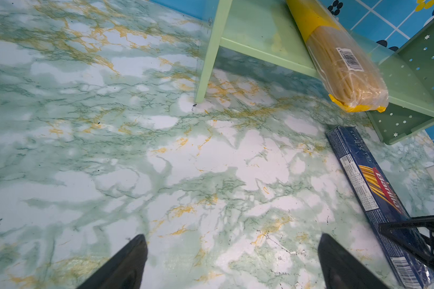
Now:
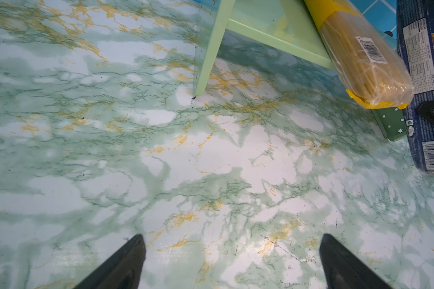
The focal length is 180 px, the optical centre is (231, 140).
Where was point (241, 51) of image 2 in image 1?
[240, 62]
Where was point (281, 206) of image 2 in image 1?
[274, 203]
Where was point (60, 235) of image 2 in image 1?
[79, 219]
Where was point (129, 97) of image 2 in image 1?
[138, 104]
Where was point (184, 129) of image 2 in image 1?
[185, 133]
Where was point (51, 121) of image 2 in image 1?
[73, 125]
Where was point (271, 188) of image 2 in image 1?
[264, 186]
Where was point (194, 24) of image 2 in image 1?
[197, 40]
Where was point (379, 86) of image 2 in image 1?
[355, 91]
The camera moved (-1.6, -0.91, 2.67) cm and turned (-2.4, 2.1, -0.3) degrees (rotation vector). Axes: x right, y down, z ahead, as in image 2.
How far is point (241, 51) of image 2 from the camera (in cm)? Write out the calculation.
In image 1: (240, 62)
Lens distortion: small, but non-square pixels can throw off triangulation
Estimated depth ≈ 37.9 cm
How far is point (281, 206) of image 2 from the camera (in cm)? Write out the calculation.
In image 1: (274, 203)
Lens distortion: small
Without the rotation = (274, 203) rotated by (2.4, -2.1, 0.3) degrees = (266, 194)
Shift in x = 266 − 281 = -15 px
Pixels from centre = 266 − 231 = 35 px
Depth = (focal length × move right − pixels from centre × move ahead) ÷ shift = (180 × (-1.6) − 35 × 2.67) ÷ (-15) = (-288 − 93.45) ÷ (-15) = -381.45 ÷ (-15) = 25.4 cm
